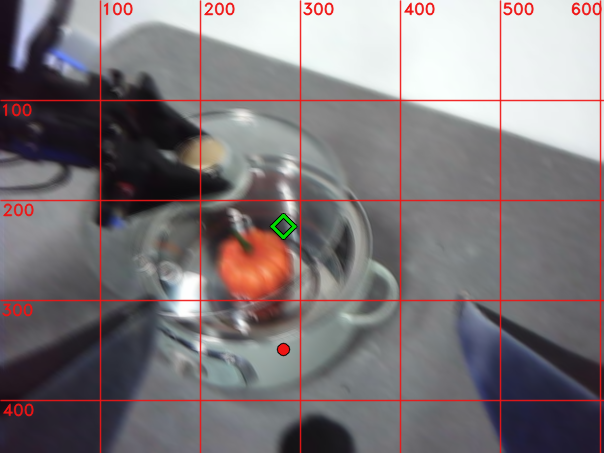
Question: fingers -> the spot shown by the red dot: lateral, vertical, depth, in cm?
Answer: left 2.3 cm, down 17.0 cm, forward 20.0 cm

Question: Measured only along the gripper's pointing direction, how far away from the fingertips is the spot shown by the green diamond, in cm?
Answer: 37.8 cm

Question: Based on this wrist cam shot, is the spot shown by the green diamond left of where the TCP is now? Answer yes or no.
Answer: yes

